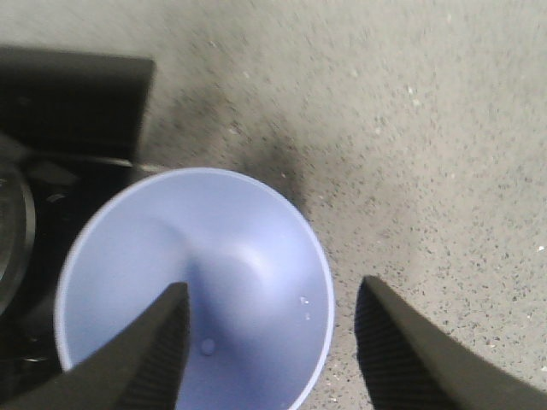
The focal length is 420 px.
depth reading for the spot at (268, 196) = 233 millimetres.
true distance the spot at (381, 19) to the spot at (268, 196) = 200 millimetres.
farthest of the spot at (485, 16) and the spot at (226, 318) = The spot at (485, 16).
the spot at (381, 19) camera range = 341 millimetres.
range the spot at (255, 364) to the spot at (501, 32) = 307 millimetres.
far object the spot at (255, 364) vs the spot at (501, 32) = The spot at (501, 32).
